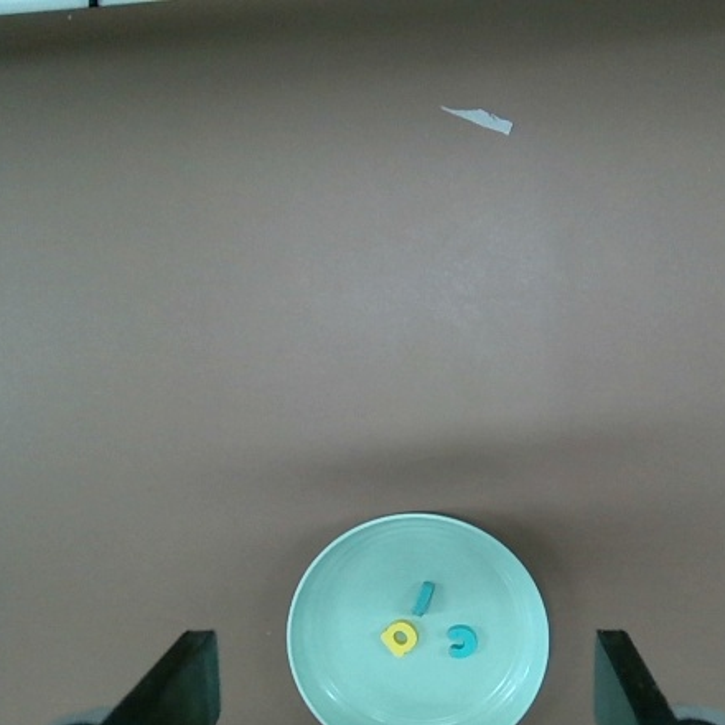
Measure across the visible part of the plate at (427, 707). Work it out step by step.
True size ~ 19.7 cm
Edge pixels: (287, 639), (547, 639)
Size in pixels = 547 - 287 = 260 px
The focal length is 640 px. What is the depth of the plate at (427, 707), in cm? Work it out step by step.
Distance from the camera = focal length * true size / size in pixels = 640 * 19.7 / 260 = 48.5 cm
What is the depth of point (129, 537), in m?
0.506
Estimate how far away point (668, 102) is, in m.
0.471
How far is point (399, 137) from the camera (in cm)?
47.8
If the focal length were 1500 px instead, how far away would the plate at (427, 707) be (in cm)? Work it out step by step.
Distance from the camera = focal length * true size / size in pixels = 1500 * 19.7 / 260 = 113.7 cm
